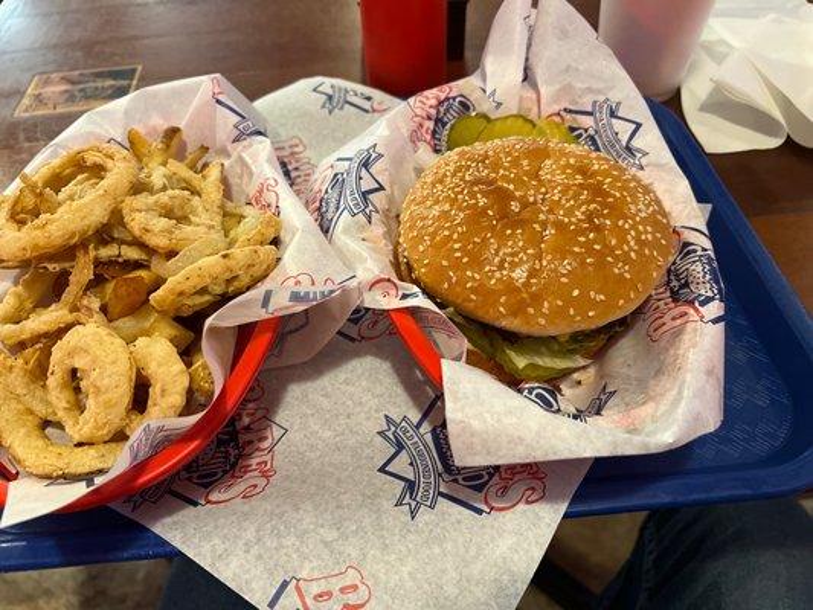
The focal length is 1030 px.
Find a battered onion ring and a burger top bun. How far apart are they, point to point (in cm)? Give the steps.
Battered onion ring: at (214, 279), depth: about 45.1 cm
Burger top bun: at (536, 235), depth: about 48.2 cm
Gap across the image: about 14.6 cm
Depth gap = 48.2 - 45.1 = 3.1 cm
Total distance = sqrt(gap across the image^2 + depth gap^2) = sqrt(14.6^2 + 3.1^2) = 14.9 cm
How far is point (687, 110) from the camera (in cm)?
64.2
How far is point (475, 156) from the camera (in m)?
0.522
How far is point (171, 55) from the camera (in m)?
0.714
